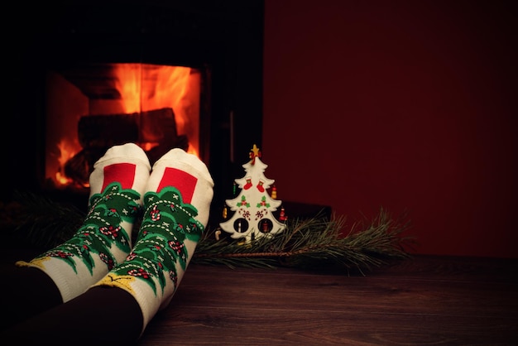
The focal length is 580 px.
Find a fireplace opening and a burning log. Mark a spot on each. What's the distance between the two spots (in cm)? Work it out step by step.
Fireplace opening: pixel (119, 114), depth ≈ 160.1 cm
Burning log: pixel (123, 132), depth ≈ 159.5 cm
Gap in the image plane ≈ 5.2 cm
Depth gap = 160.1 - 159.5 = 0.6 cm
Total distance = √(gap in the image plane² + depth gap²) = √(5.2² + 0.6²) = 5.2 cm
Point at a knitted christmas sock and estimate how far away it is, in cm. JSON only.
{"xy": [166, 231], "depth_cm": 87.2}
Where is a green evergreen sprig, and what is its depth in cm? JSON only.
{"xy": [312, 245], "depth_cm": 102.2}
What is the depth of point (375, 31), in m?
1.40
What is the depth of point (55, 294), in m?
0.74
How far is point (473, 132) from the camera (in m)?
1.36
